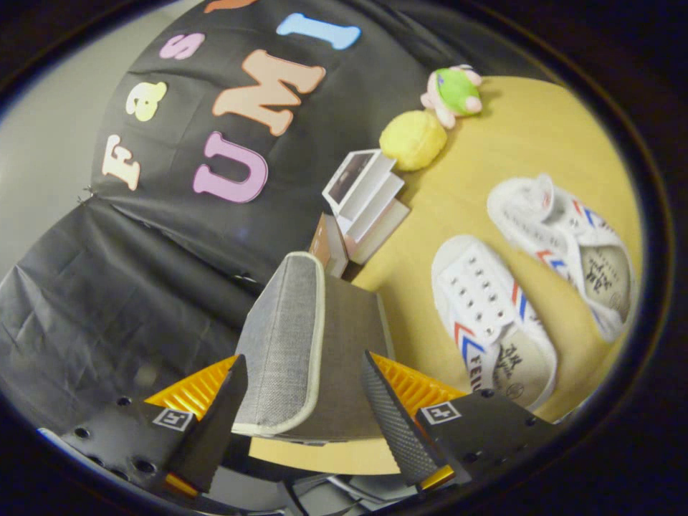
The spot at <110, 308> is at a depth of 573 millimetres.
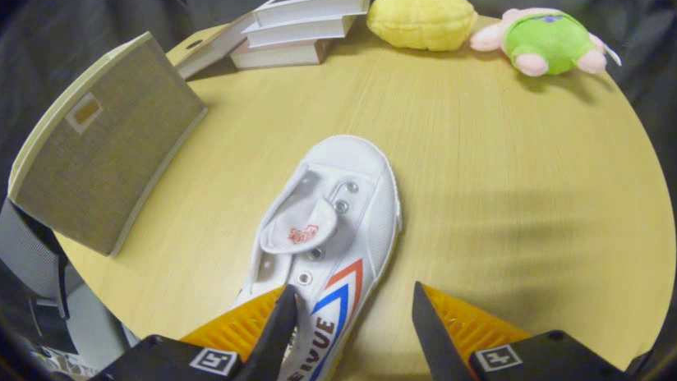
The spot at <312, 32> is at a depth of 323 millimetres.
